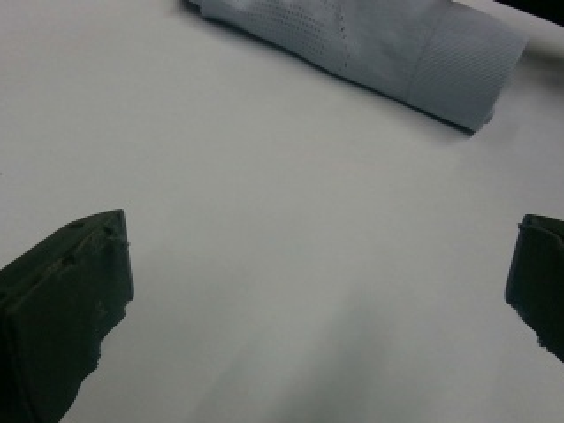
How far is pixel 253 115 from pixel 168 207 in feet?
0.301

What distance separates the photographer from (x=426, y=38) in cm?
26.1

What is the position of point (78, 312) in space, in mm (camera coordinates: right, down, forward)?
(-38, 19, 71)

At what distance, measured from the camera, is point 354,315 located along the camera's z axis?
162 millimetres

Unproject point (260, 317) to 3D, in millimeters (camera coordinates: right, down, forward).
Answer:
(-9, 43, 155)

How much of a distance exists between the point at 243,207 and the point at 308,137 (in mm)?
75

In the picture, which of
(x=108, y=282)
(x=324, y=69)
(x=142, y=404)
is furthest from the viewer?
(x=324, y=69)

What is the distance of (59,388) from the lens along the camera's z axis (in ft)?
0.216

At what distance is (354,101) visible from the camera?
0.277 metres

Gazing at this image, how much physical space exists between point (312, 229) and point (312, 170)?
0.043 metres

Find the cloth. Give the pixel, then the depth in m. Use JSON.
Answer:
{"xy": [368, 45], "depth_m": 0.274}

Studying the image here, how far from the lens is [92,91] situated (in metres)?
0.234

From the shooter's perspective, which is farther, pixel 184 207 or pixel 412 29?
pixel 412 29

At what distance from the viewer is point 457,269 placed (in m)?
0.188

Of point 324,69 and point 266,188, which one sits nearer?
point 266,188

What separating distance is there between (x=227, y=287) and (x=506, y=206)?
6.83 inches

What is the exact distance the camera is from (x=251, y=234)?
18.2 cm

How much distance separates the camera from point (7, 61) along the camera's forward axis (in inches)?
9.44
